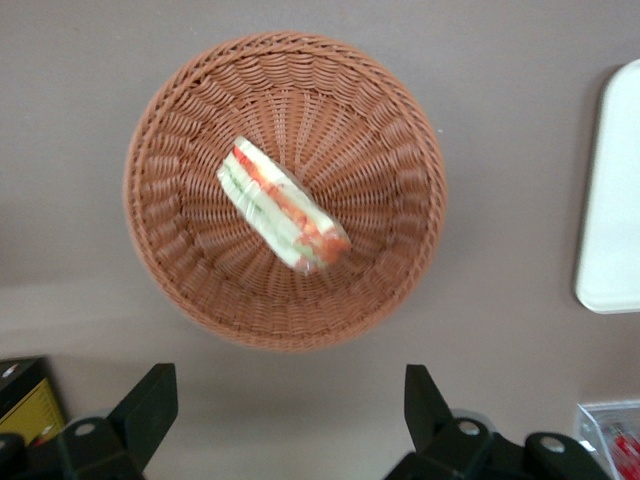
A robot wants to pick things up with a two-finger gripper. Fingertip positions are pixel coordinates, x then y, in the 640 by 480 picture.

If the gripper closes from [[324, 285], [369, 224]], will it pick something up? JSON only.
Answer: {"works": false, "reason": "slips"}

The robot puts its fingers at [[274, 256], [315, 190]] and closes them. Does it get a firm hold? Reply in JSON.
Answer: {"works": true}

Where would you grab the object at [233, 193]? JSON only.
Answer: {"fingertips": [[269, 254], [313, 186]]}

